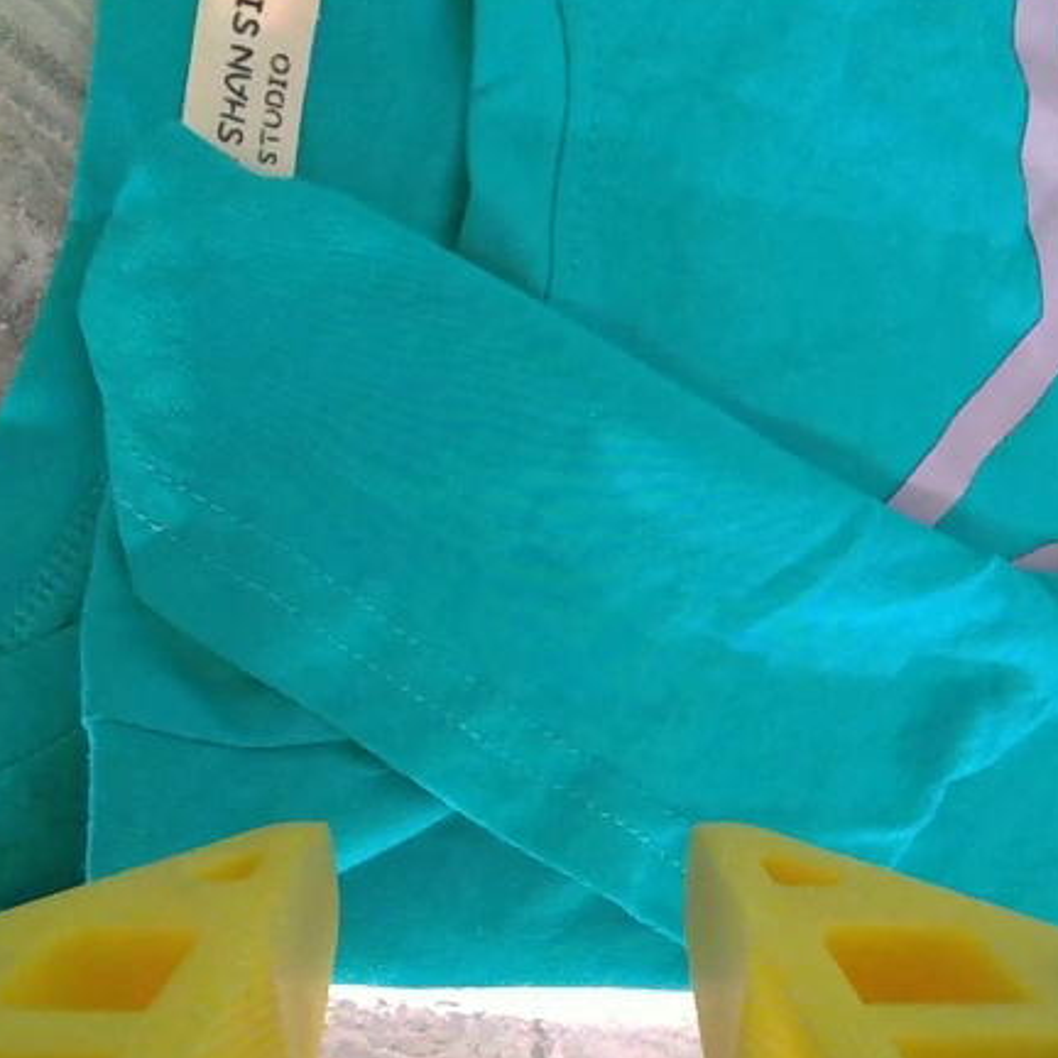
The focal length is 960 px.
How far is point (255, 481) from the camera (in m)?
0.128
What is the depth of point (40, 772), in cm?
12.9
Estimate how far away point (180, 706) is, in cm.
12.8
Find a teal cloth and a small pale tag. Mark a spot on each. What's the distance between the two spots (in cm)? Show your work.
Teal cloth: at (515, 495), depth ≈ 14.0 cm
Small pale tag: at (253, 37), depth ≈ 13.5 cm
Difference in the image plane ≈ 7.4 cm
Depth difference = 14.0 - 13.5 = 0.5 cm
Total distance = √(difference in the image plane² + depth difference²) = √(7.4² + 0.5²) = 7.4 cm
